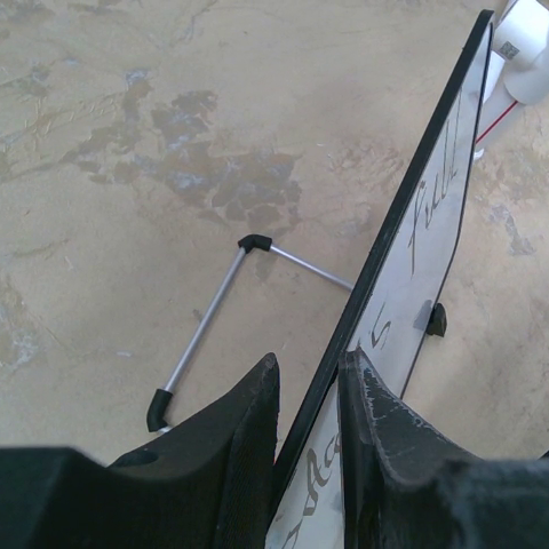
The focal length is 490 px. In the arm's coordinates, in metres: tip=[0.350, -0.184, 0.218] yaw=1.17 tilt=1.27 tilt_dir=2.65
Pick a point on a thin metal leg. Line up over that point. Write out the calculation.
Thin metal leg: at (300, 262)
Spot straight below the gripper: (236, 432)
Gap right in the picture ≈ 0.037 m
Gap up in the picture ≈ 0.129 m
Picture right, in the arm's axes = (cos(yaw), sin(yaw)) = (cos(1.17), sin(1.17)) = (0.390, 0.921)
Picture up, in the arm's axes = (-sin(yaw), cos(yaw)) = (-0.921, 0.390)
Move = gap right × picture right + gap up × picture up = 0.037 × (0.390, 0.921) + 0.129 × (-0.921, 0.390) = (-0.104, 0.084) m
Target = tip + move = (0.350, -0.184) + (-0.104, 0.084) = (0.246, -0.100) m
Length of the move = √((-0.104)² + 0.084²) = 0.134 m
Already lined up (within 0.02 m)? 0.134 ≥ 0.02, so no
